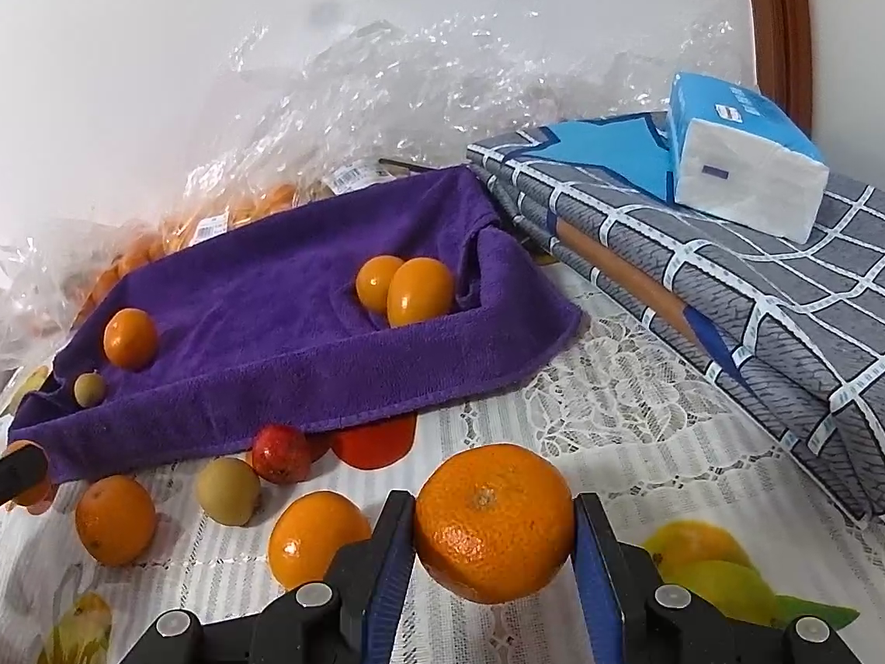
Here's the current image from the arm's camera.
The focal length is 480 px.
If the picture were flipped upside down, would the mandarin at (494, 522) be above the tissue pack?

yes

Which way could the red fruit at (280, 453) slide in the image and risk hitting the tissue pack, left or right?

right

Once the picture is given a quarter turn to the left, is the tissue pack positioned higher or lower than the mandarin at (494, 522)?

higher

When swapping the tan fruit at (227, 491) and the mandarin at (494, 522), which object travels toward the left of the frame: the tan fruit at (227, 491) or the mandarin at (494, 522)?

the mandarin

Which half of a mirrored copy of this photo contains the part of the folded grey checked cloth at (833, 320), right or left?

left

